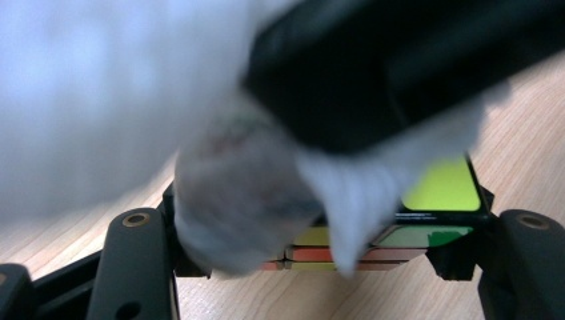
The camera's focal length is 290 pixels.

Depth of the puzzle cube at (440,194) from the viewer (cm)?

6.4 centimeters

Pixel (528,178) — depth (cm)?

14.2 centimeters

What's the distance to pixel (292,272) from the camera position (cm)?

13.1 centimeters

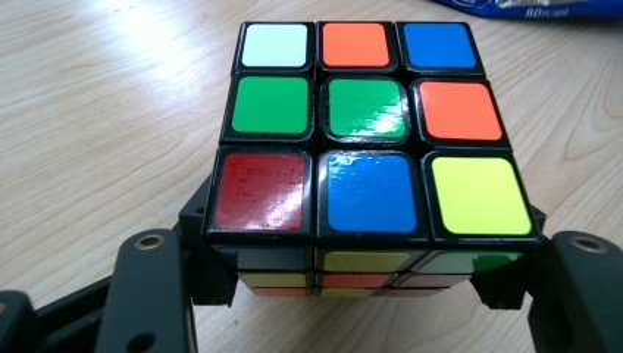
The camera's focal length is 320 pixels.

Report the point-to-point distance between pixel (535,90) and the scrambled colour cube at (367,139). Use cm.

17.0 centimeters

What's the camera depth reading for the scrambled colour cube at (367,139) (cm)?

6.8 centimeters

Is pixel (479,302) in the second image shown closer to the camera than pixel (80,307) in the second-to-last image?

no

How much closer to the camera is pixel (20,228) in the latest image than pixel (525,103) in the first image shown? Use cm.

3.1 centimeters

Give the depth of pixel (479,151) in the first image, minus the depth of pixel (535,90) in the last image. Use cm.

-3.0 centimeters

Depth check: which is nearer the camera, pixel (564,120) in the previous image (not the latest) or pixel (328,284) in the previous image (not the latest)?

pixel (328,284) in the previous image (not the latest)

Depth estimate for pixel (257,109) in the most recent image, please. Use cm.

7.2 centimeters

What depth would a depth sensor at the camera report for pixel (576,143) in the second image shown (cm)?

16.1 centimeters

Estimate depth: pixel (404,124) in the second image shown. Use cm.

6.9 centimeters

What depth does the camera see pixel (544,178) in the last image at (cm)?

15.0 centimeters

